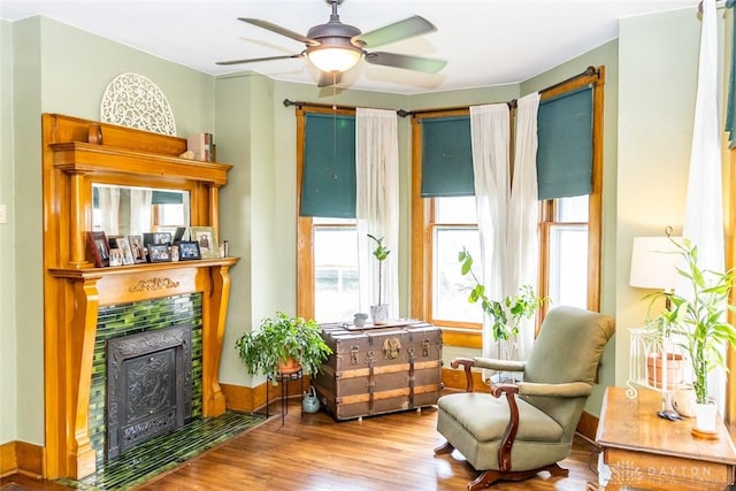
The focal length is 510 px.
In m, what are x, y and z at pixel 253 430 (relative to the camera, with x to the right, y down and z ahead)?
(-0.87, 1.40, 3.90)

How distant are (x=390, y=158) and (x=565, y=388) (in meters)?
2.54

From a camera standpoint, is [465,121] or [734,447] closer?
[734,447]

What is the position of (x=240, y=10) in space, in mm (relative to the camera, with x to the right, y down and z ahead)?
(-751, -1386, 3041)

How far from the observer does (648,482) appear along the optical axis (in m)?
2.05

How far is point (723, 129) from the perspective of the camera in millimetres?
2701

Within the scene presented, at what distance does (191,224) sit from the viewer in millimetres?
4117

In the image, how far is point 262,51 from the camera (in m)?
3.75

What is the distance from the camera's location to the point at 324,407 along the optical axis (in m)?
4.28

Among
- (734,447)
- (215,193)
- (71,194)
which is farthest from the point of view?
(215,193)

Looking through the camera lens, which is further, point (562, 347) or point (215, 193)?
point (215, 193)

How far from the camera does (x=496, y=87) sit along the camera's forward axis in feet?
15.1

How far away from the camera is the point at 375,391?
4.12 metres

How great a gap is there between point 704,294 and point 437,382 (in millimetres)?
2299

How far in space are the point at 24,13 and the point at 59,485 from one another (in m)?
2.81

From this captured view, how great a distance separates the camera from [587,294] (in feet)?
12.6

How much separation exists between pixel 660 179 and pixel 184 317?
11.2ft

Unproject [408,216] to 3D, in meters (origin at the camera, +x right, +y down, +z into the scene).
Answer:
(0.39, -0.27, 4.91)

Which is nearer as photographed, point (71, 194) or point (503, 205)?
point (71, 194)

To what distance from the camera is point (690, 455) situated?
196cm

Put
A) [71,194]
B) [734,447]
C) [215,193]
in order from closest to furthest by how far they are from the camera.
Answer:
[734,447], [71,194], [215,193]

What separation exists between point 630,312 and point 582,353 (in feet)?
1.25

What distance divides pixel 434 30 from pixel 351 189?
2.50 metres
